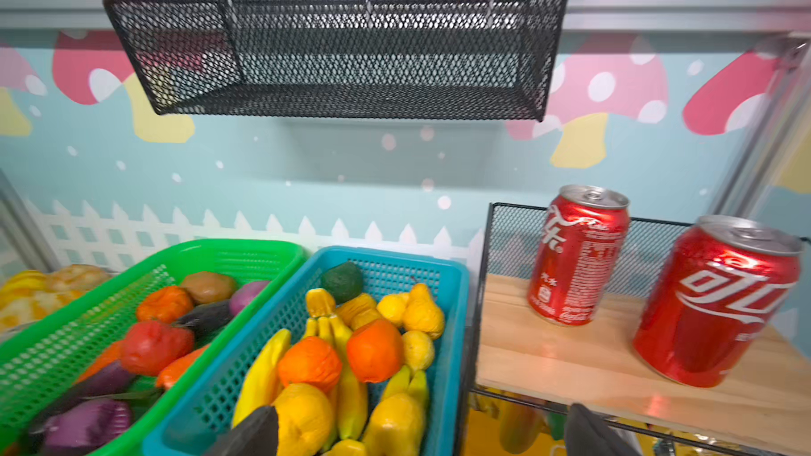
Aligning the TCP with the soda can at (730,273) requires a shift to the right.
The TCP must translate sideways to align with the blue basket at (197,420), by 21.5 cm left.
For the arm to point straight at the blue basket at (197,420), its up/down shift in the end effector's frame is 17.8 cm down.
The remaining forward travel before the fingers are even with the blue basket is 13.4 cm.
